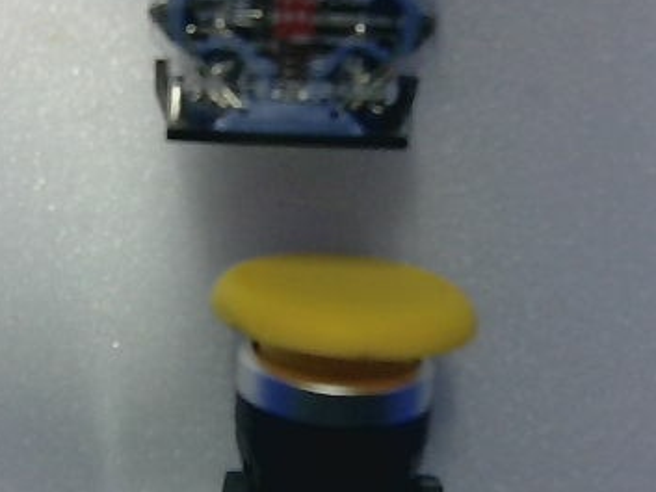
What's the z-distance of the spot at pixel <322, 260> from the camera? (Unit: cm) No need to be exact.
Approx. 14 centimetres

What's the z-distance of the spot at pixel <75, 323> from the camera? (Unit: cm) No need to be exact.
Approx. 14 centimetres

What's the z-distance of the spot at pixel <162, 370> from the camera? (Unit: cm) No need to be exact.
Approx. 15 centimetres

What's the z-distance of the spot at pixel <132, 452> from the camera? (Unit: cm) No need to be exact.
Approx. 15 centimetres

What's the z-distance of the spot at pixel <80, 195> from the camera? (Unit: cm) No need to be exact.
Approx. 14 centimetres

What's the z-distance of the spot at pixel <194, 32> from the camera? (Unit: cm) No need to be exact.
Approx. 11 centimetres

